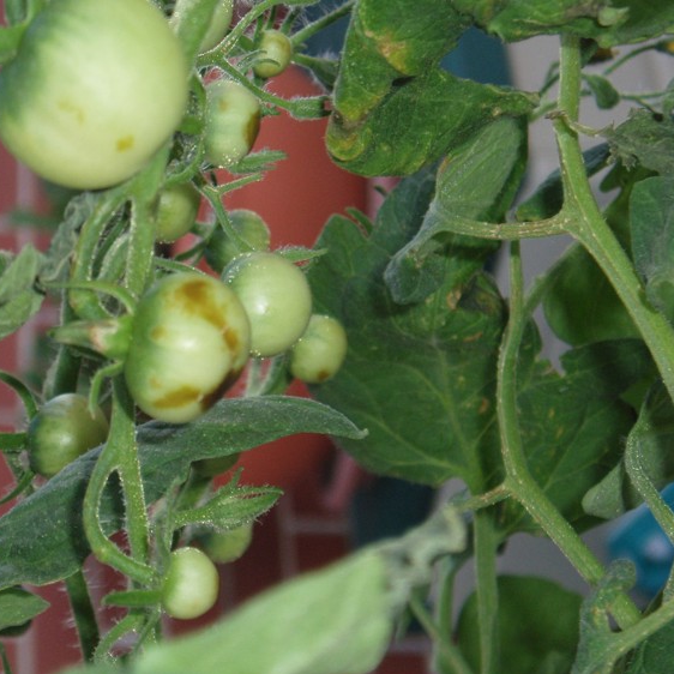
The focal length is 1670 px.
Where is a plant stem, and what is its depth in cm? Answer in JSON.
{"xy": [518, 461], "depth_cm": 36.2}
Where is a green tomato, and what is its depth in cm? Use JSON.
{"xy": [186, 347], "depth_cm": 26.8}
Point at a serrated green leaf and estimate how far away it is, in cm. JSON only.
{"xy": [60, 500], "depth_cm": 32.1}
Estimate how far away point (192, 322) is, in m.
0.27
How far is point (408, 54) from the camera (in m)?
0.32
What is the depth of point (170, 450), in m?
0.32
